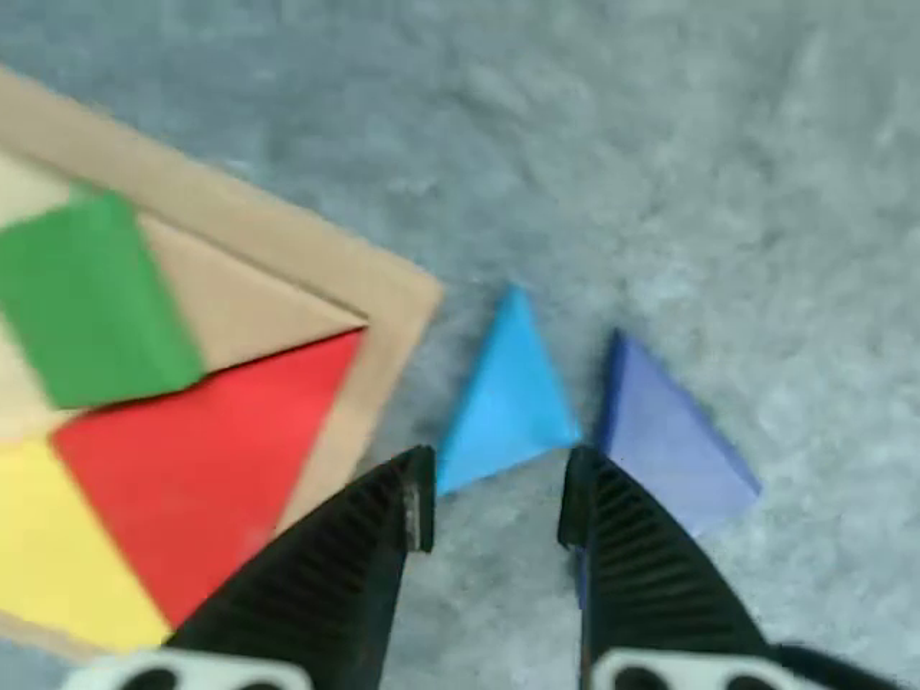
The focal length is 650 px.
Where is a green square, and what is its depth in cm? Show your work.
Position in the image: (94, 295)
Edge pixels: (44, 212), (131, 398)
Size in the image = sqrt((131 - 44)^2 + (398 - 212)^2) = 205 px
Real size ≈ 3.6 cm
Depth = focal length * real size / size in the image = 650 * 3.6 / 205 = 11.4 cm
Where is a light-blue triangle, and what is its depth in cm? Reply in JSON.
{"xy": [506, 390], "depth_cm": 13.0}
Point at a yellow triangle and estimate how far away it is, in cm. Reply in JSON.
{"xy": [43, 562], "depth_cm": 14.5}
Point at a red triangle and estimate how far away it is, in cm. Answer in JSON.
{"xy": [217, 447], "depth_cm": 13.4}
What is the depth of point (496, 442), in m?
0.133
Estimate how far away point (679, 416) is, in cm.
13.5
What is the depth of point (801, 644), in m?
0.159
